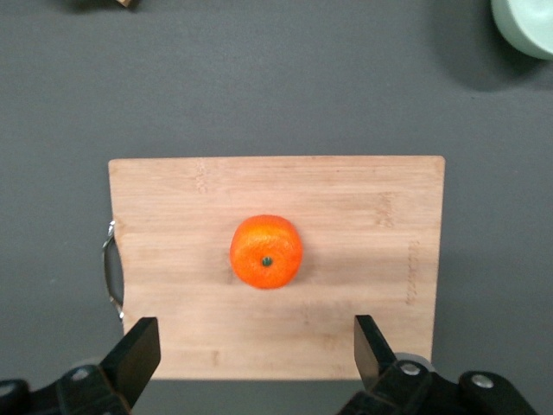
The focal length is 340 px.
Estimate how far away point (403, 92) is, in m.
0.33
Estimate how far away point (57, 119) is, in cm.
33.6
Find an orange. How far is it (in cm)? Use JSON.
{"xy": [265, 246], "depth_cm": 28.5}
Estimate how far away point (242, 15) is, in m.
0.32
